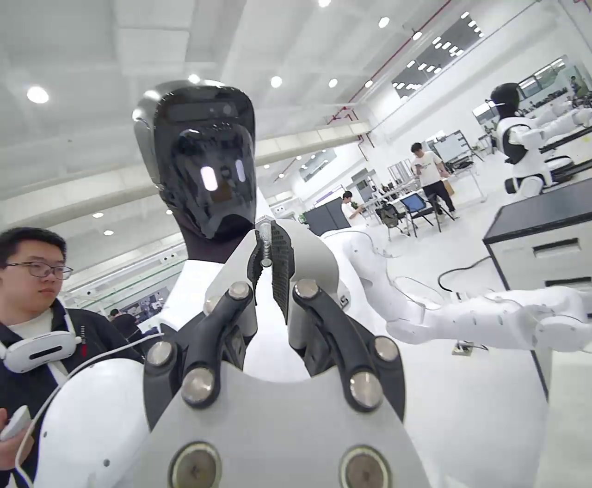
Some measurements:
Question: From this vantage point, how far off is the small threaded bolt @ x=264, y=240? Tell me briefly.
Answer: 0.12 metres.

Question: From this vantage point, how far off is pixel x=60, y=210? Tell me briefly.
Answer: 3.12 metres.

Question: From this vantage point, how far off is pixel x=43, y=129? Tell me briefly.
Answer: 2.57 metres.

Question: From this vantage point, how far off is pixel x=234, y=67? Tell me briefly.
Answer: 3.48 metres.

